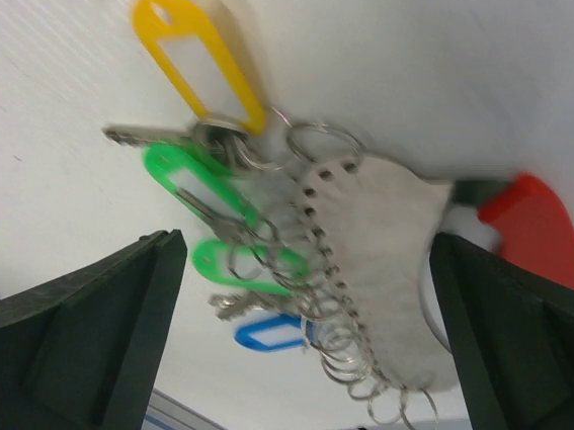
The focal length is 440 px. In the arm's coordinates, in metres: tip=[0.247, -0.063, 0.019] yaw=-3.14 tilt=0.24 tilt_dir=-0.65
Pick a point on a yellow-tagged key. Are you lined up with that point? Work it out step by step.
Yellow-tagged key: at (190, 24)
Where the gripper would land: (308, 230)
Gap right in the picture ≈ -0.030 m
Gap up in the picture ≈ 0.070 m
Picture right, in the arm's axes = (cos(yaw), sin(yaw)) = (cos(-3.14), sin(-3.14)) = (-1.000, -0.002)
Picture up, in the arm's axes = (-sin(yaw), cos(yaw)) = (0.002, -1.000)
Move = gap right × picture right + gap up × picture up = -0.030 × (-1.000, -0.002) + 0.070 × (0.002, -1.000) = (0.030, -0.070) m
Goal = tip + move = (0.247, -0.063) + (0.030, -0.070) = (0.277, -0.133) m
Length of the move = √(0.030² + (-0.070)²) = 0.076 m
Lined up (within 0.02 m)? 0.076 ≥ 0.02, so no
